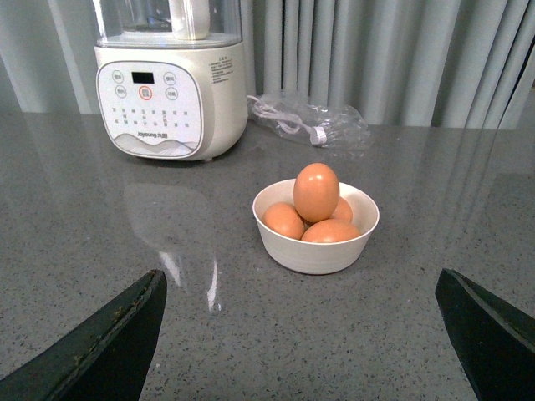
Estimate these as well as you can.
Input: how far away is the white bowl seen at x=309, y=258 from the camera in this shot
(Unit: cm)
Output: 28.2 centimeters
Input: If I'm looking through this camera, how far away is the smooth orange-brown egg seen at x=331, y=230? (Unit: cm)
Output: 28.9 centimeters
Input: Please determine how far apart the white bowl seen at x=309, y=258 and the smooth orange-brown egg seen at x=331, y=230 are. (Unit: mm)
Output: 32 millimeters
